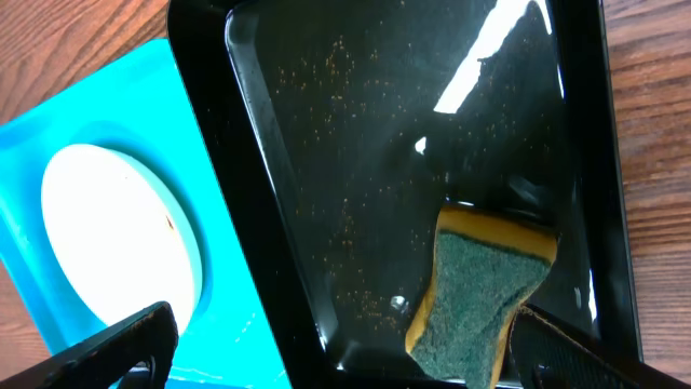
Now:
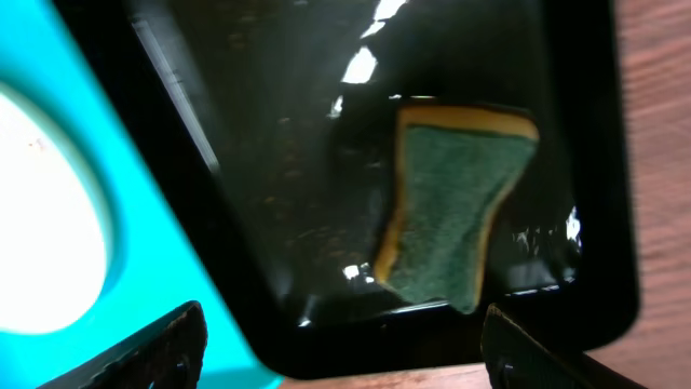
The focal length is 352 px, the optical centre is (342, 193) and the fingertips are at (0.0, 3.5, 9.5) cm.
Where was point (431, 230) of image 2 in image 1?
[453, 319]
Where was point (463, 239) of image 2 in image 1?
[482, 332]
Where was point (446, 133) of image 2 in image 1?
[472, 243]
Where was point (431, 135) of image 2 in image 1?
[459, 242]
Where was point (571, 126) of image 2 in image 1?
[596, 251]
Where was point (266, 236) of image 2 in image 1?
[319, 286]
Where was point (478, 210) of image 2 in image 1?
[497, 310]
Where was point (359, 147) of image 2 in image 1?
[405, 232]
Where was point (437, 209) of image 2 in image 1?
[460, 302]
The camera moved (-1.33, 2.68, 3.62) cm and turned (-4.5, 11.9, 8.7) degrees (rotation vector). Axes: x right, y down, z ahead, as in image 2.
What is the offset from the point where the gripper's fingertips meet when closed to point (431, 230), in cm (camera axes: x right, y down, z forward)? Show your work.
Same point in image 1: (453, 319)
Lens distortion: small
Without the rotation = (453, 319) rotated by (4.5, -11.9, -8.7) degrees = (390, 272)
Disparity in y = 272 - 230 = 42 px
Pixels from centre = 272 - 193 = 79 px
Depth = (focal length × move down - pixels from centre × move ahead) / disparity = (352 × 2.68 - 79 × 3.62) / 42 = (943.36 - 285.98) / 42 = 657.38 / 42 = 15.7 cm
Right of the camera = (x - centre x) × depth / focal length = (431 - 342) × 15.7 / 352 = 4.0 cm
Down from the camera = (y - centre y) × depth / focal length = (230 - 193) × 15.7 / 352 = 1.7 cm
From the fingertips = (right, down, depth) - fingertips = (4.0, 1.7, 15.7) - (0.0, 3.5, 9.5) = (4.0, -1.8, 6.2) cm
Between the fingers? no
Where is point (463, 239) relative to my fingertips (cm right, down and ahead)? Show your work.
Same point in image 1: (482, 332)
Lens distortion: small
Without the rotation = (482, 332) rotated by (4.5, -11.9, -8.7) degrees = (416, 278)
Disparity in x = 416 - 463 = -47 px
Pixels from centre = 416 - 342 = 74 px
Depth = (focal length × move right - pixels from centre × move ahead) / disparity = (352 × (-1.33) - 74 × 3.62) / (-47) = (-468.16 - 267.88) / (-47) = -736.04 / (-47) = 15.7 cm
Right of the camera = (x - centre x) × depth / focal length = (463 - 342) × 15.7 / 352 = 5.4 cm
Down from the camera = (y - centre y) × depth / focal length = (239 - 193) × 15.7 / 352 = 2.1 cm
From the fingertips = (right, down, depth) - fingertips = (5.4, 2.1, 15.7) - (0.0, 3.5, 9.5) = (5.4, -1.4, 6.2) cm
Between the fingers? no
